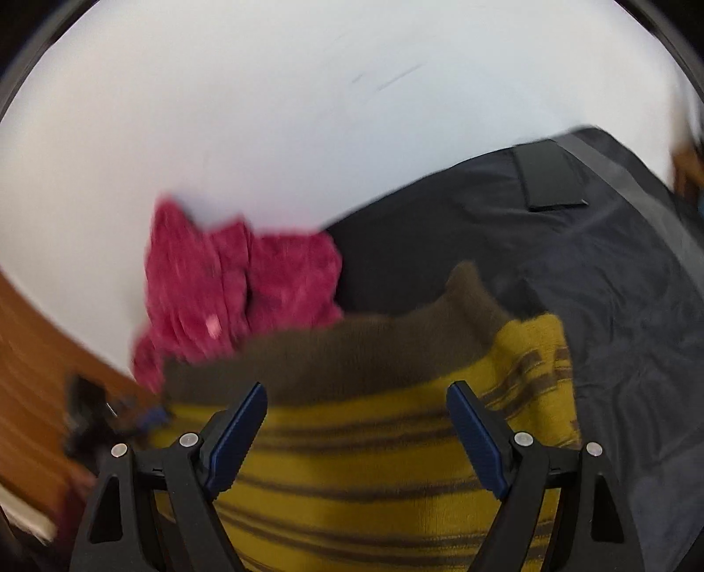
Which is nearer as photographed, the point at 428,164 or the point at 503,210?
the point at 503,210

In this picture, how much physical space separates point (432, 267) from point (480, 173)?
0.146 m

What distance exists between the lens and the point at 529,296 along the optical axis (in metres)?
0.164

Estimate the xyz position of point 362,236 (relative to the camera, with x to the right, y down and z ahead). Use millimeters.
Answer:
(9, -89, 335)

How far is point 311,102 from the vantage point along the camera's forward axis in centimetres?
29.2

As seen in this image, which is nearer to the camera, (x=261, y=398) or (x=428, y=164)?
(x=261, y=398)

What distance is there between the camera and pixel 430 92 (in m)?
0.267

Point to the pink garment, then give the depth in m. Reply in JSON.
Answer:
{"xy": [237, 289], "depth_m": 0.335}

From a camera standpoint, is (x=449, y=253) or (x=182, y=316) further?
(x=182, y=316)

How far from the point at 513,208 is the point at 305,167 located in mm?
303

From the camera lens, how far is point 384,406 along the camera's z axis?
0.578ft

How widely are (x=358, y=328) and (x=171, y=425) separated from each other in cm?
27.0

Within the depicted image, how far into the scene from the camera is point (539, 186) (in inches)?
8.04

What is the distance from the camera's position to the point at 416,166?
359 millimetres

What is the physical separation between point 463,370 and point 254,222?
1.425 ft

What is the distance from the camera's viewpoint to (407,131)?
0.318 m

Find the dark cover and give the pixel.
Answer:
(617,308)

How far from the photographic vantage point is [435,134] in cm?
31.6

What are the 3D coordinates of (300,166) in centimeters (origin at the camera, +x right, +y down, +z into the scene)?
(-8.4, -21.7, 37.3)
